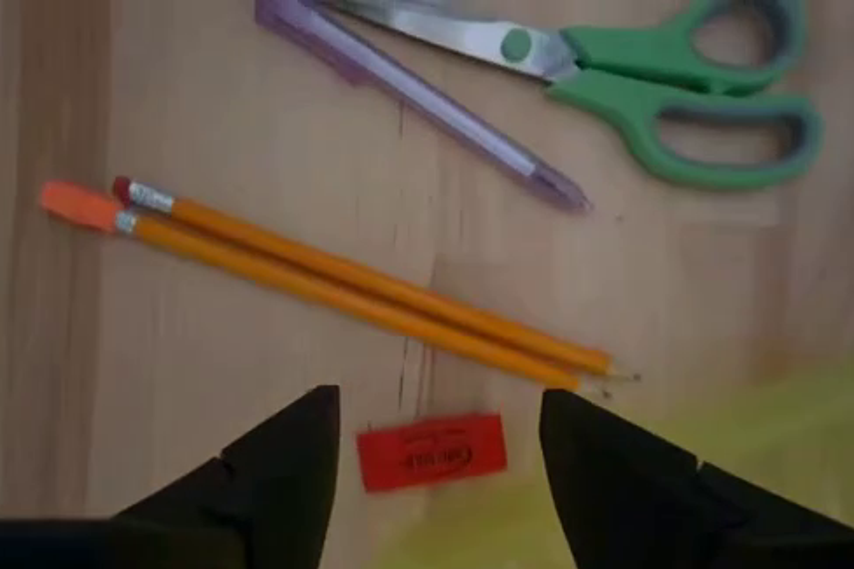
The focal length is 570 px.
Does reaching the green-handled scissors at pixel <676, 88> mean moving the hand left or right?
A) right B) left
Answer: A
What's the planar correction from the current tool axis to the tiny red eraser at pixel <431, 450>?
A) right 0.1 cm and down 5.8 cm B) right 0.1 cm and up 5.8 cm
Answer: A
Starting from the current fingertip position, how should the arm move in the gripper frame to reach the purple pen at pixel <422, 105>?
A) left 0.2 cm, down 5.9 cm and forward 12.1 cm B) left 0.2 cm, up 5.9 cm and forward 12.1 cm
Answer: B
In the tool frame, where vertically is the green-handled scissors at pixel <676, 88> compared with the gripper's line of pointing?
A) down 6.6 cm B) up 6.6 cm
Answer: B
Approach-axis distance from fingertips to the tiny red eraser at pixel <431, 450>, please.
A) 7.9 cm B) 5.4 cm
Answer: A
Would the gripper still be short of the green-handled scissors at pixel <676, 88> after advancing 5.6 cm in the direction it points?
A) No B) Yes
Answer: B
